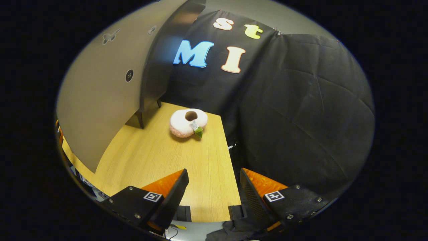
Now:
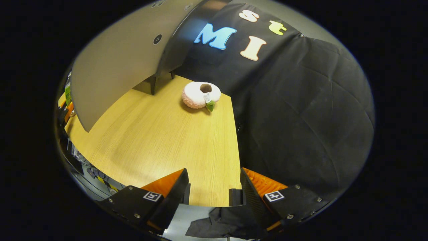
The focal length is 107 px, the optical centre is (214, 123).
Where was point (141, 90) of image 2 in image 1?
[131, 124]
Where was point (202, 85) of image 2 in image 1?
[187, 113]
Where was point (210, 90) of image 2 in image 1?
[195, 117]
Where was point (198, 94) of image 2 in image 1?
[184, 124]
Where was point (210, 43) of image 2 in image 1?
[190, 62]
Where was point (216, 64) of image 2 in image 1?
[199, 84]
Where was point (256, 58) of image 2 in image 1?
[238, 70]
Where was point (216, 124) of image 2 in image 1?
[208, 149]
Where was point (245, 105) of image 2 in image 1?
[236, 120]
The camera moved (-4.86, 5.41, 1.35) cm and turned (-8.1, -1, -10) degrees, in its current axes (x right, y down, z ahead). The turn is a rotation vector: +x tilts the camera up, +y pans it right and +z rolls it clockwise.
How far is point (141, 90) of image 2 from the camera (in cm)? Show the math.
Same point in image 1: (131, 124)
Lens distortion: too large to triangulate
Depth ~ 41.8 cm
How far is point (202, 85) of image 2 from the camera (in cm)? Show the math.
Same point in image 1: (187, 113)
Lens distortion: too large to triangulate
Depth ~ 46.3 cm
